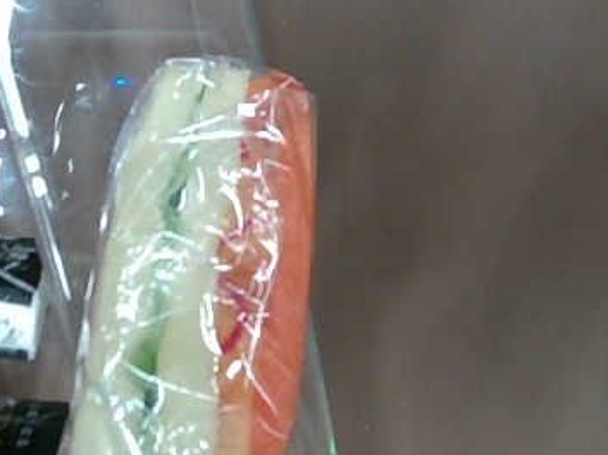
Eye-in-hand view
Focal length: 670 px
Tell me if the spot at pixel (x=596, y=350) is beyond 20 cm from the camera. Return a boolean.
True
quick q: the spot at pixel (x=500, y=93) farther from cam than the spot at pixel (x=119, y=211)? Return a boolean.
True
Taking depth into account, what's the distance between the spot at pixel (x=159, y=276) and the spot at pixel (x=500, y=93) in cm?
28.6 cm.
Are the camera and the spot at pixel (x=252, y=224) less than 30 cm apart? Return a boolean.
True
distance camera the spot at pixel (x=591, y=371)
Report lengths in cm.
42.8 cm.
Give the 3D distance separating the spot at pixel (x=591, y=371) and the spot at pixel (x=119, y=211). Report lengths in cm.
37.4 cm.
